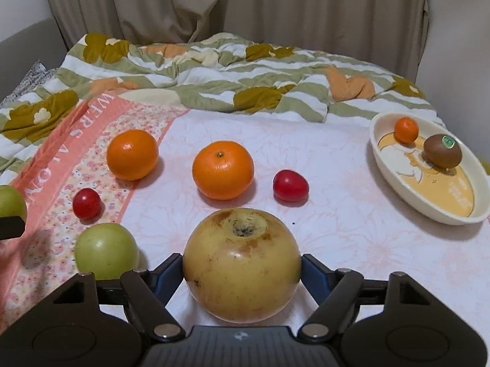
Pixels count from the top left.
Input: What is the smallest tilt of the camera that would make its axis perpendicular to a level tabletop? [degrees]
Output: 43
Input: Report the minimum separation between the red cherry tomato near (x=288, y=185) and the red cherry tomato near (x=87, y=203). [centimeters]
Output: 17.2
